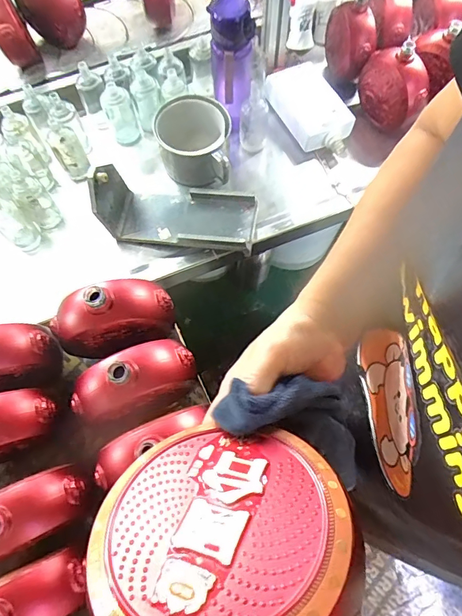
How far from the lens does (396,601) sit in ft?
3.515

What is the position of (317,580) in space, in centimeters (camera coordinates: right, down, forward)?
(3.7, 11.7, 17.9)

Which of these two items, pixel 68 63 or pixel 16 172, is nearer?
pixel 16 172

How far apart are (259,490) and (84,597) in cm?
30.3

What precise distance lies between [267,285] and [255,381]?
3.770 feet

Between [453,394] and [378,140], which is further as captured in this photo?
[378,140]

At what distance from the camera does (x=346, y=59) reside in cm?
81.3

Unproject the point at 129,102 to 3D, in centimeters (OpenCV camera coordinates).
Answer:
(-19.1, -38.6, 78.5)

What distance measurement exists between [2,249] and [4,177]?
147 mm

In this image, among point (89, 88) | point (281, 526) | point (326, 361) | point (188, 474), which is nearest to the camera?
point (281, 526)

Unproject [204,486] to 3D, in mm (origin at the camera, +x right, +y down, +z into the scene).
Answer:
(-14, 96, 226)

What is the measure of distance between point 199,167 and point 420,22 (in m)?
0.530

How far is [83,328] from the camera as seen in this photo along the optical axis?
46.0 centimetres

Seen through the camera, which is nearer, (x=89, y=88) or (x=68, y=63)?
(x=89, y=88)

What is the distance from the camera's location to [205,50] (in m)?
0.806

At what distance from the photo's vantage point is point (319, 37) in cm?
91.7

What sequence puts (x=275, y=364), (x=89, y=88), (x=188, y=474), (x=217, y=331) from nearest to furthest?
1. (x=188, y=474)
2. (x=275, y=364)
3. (x=89, y=88)
4. (x=217, y=331)

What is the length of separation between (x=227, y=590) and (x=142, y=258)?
637 millimetres

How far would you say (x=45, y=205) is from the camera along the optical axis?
771mm

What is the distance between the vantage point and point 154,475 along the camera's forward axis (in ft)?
0.775

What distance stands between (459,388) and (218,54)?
677mm

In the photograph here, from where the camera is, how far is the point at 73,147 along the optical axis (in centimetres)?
77.2

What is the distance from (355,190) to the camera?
2.569ft
